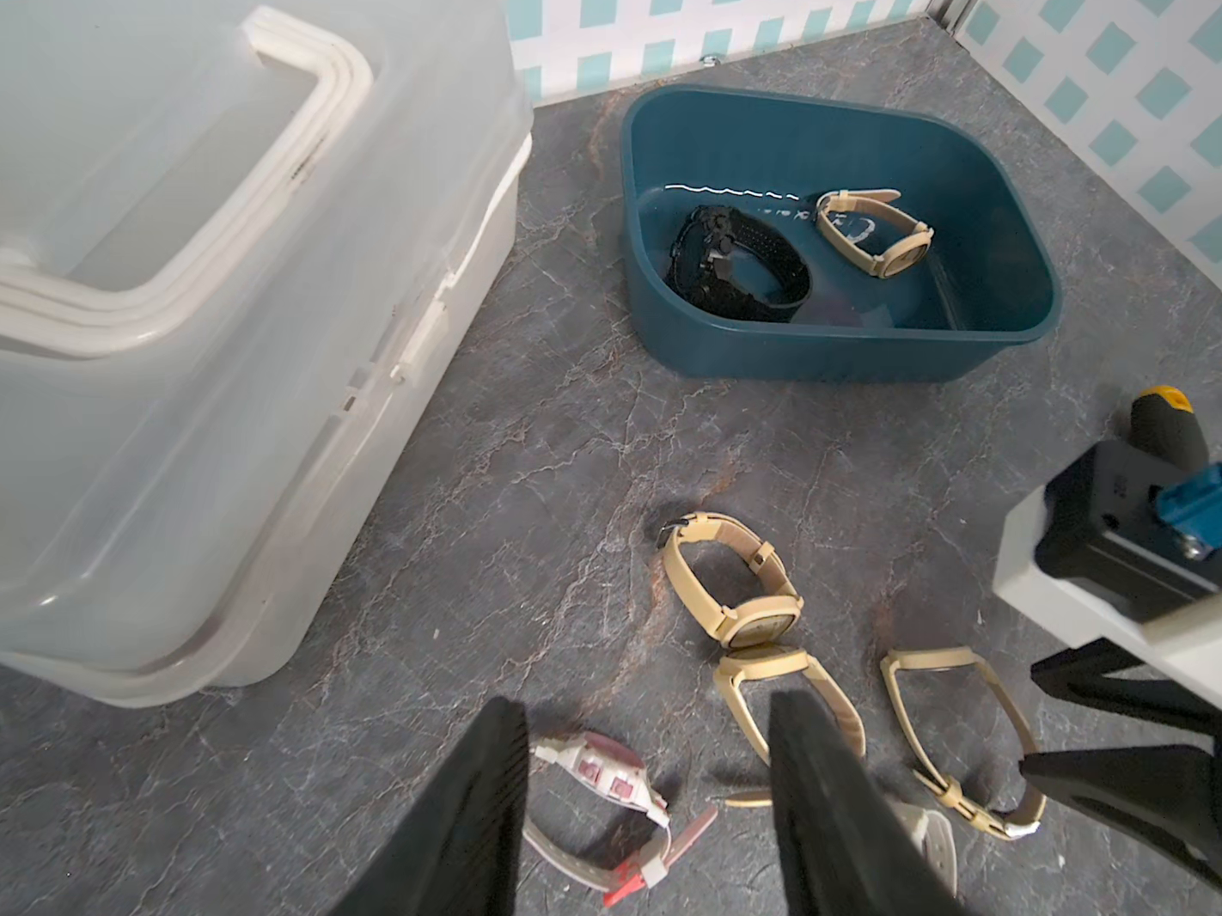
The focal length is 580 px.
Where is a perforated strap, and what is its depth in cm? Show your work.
Location: (904, 253)
Opposite edges: (840, 191), (908, 267)
Size in the image = √((908 − 840)² + (267 − 191)²) = 102 px
True size ≈ 6.5 cm
Depth = focal length × true size / size in the image = 580 × 6.5 / 102 = 37.0 cm
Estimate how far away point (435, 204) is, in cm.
21.8
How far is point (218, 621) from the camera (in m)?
0.163
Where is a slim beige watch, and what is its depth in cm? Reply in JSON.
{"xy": [755, 622], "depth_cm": 24.5}
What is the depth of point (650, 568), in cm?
27.3
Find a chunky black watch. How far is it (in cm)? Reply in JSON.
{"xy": [721, 232], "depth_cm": 32.2}
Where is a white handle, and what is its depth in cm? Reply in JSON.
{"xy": [10, 300], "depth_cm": 14.3}
